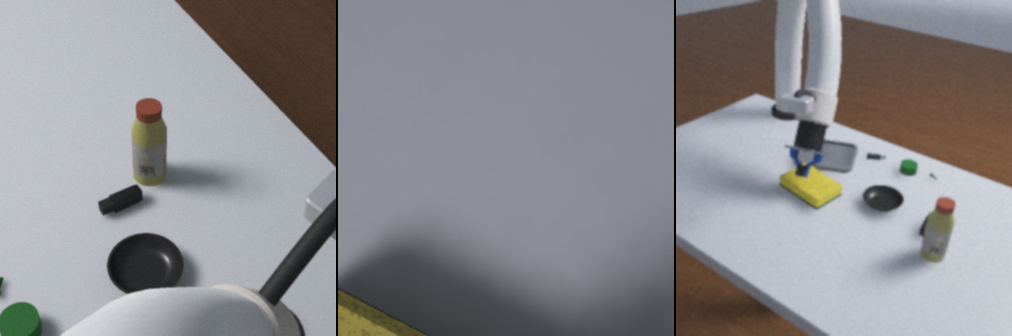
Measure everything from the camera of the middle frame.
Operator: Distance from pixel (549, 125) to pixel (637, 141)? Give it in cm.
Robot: About 2.5 cm.
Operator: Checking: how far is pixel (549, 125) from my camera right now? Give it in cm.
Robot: About 19.9 cm.
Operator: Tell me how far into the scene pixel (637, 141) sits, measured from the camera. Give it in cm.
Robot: About 19.9 cm.
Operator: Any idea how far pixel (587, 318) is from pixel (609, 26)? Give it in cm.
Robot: About 8.3 cm.
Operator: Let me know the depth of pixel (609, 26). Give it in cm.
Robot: About 20.6 cm.
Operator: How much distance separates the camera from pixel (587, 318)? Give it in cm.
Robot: About 18.8 cm.
